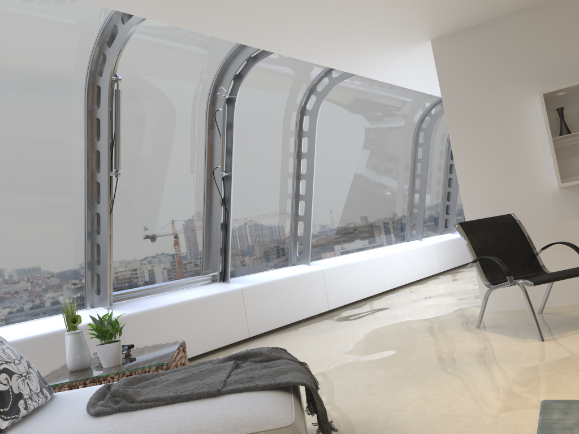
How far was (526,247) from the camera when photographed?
4.51 meters

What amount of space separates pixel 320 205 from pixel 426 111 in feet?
10.8

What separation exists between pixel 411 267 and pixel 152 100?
18.0ft

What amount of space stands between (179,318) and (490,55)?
4.12 metres

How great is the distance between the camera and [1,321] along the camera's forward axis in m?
4.37

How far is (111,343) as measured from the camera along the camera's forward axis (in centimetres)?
323

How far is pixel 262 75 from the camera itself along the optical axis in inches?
240

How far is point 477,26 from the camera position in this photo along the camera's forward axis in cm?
510

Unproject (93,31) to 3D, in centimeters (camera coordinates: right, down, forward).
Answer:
(-172, -163, 441)

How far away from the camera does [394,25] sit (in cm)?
476

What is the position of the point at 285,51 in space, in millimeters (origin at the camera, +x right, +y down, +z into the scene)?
(-36, -1632, 4949)

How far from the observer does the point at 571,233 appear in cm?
475

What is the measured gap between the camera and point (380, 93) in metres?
7.98

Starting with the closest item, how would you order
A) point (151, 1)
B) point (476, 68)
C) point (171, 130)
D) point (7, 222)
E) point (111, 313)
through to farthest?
point (111, 313) → point (151, 1) → point (7, 222) → point (476, 68) → point (171, 130)

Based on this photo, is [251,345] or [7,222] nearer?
[7,222]

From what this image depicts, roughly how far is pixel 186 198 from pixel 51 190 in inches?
59.8

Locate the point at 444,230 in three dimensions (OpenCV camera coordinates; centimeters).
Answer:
(340, 29, 1102)

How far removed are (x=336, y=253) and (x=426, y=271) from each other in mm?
2099

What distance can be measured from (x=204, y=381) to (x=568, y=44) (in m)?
4.60

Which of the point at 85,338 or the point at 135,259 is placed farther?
the point at 135,259

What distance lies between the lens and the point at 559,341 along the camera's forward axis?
358 cm

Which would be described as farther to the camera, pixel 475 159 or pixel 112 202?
pixel 475 159

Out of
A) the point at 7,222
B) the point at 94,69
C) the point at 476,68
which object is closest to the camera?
the point at 7,222
